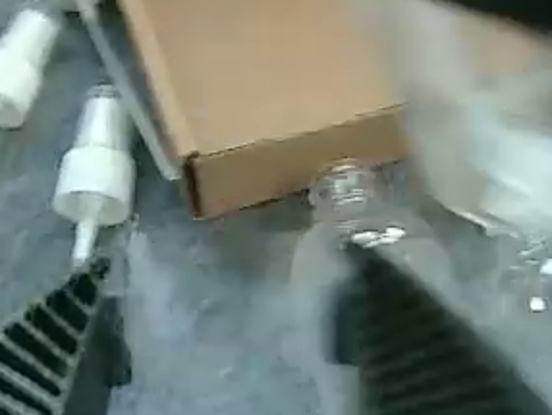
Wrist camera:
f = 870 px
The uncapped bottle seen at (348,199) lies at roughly 10.0 inches from the camera.
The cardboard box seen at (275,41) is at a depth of 11.9 inches.
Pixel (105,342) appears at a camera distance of 4.6 inches.
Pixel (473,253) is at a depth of 10.7 inches.
